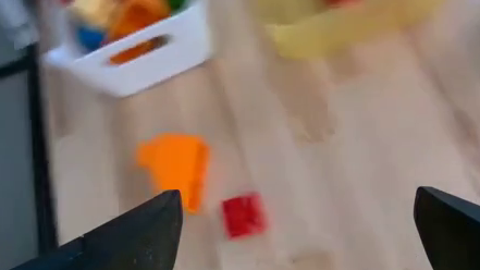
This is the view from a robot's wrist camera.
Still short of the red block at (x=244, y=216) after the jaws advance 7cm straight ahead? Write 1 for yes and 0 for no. 1
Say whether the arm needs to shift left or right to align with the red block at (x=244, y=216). Easy: left.
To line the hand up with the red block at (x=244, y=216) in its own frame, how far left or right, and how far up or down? It's 3.5cm left and 9.8cm down in the gripper's frame.
